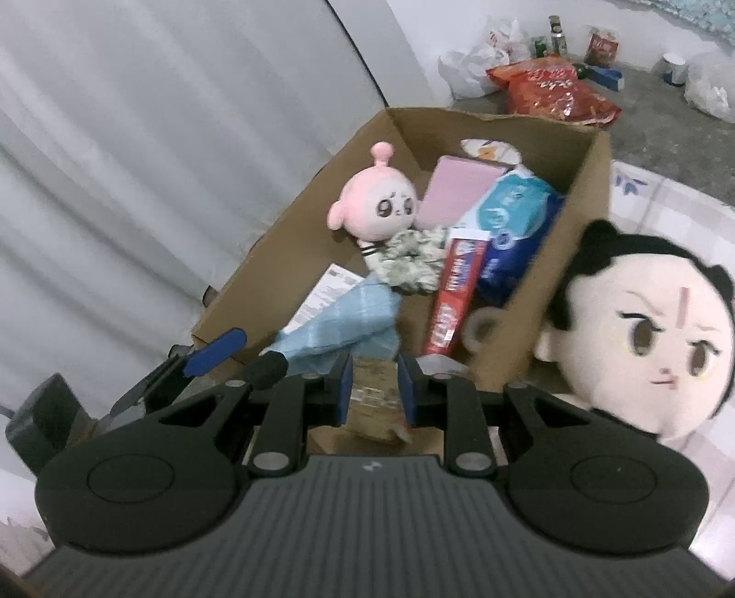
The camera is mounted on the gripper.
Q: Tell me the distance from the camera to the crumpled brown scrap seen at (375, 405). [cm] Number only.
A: 30.0
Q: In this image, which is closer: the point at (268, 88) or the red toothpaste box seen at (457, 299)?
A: red toothpaste box seen at (457, 299)
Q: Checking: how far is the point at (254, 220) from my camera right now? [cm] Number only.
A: 123.9
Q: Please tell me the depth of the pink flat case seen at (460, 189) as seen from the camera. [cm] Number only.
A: 38.1
